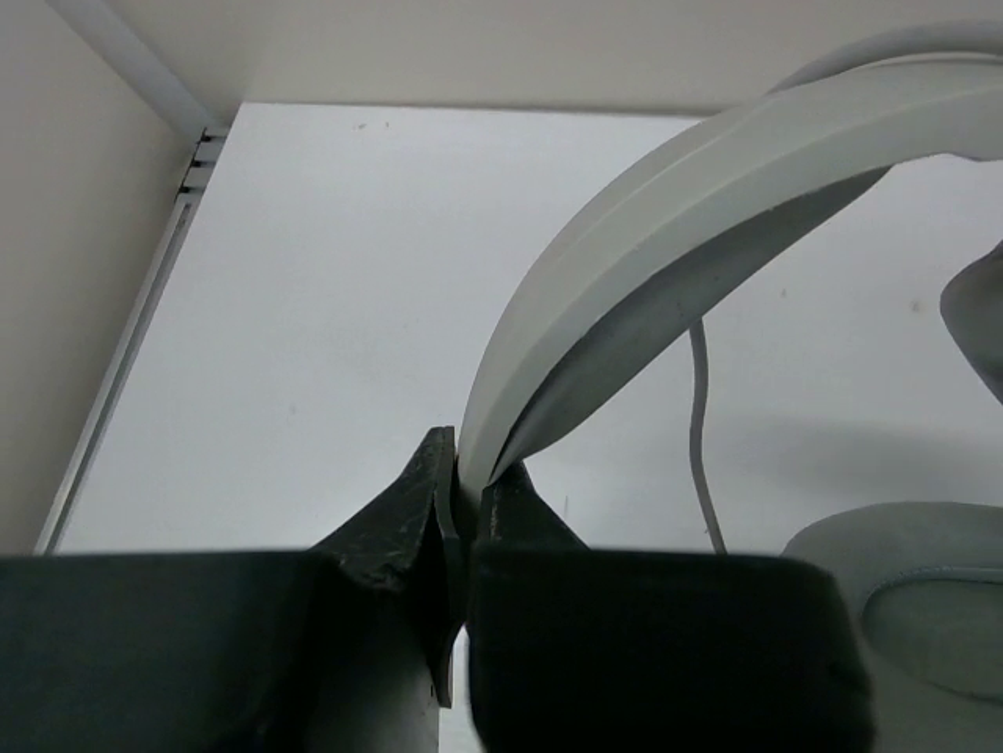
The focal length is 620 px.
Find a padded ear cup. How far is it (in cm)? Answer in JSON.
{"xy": [925, 596], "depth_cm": 16.2}
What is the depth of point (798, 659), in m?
0.03
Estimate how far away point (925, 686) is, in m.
0.14
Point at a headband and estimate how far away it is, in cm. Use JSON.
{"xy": [706, 204], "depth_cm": 8.5}
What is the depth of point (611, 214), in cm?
9.6
